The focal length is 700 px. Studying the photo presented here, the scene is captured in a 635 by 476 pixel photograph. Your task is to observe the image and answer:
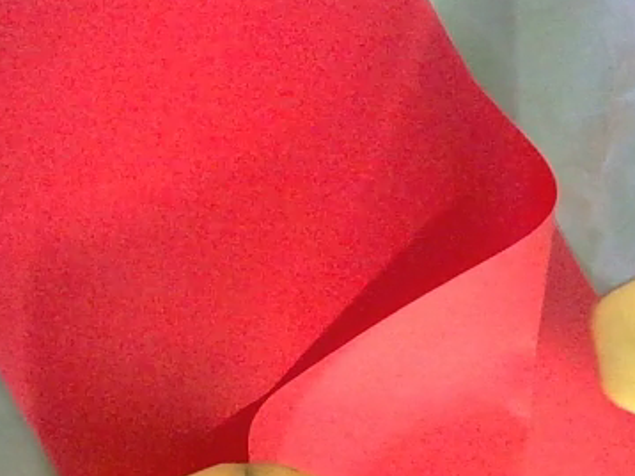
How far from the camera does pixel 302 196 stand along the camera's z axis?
11.0 centimetres

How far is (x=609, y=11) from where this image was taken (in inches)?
6.34

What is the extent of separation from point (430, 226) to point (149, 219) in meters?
0.050

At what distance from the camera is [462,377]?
116 millimetres

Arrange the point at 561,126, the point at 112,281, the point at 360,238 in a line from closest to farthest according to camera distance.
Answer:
the point at 112,281, the point at 360,238, the point at 561,126

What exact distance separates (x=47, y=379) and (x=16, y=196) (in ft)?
0.080

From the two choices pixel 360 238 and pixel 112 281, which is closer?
pixel 112 281

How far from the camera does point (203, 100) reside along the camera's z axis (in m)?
0.105

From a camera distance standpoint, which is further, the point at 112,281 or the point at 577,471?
the point at 577,471

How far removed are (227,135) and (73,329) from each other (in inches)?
1.47

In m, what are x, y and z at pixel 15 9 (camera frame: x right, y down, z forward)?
(-0.042, -0.032, 0.093)

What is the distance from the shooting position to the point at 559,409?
126 mm

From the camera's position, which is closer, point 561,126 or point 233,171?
point 233,171

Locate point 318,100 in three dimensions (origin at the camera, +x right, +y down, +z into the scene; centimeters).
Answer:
(0.0, -2.3, 11.6)

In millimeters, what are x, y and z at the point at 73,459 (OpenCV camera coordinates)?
(-31, 28, 86)

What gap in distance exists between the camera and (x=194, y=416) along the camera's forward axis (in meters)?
0.095

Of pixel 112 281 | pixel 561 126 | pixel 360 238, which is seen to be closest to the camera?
pixel 112 281

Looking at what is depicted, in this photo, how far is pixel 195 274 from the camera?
0.324ft

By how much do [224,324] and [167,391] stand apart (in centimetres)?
1.3

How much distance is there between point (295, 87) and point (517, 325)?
5.6 cm

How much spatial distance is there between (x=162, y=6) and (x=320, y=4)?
0.095 ft

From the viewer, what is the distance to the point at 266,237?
0.106 metres

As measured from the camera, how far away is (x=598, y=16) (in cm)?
15.8
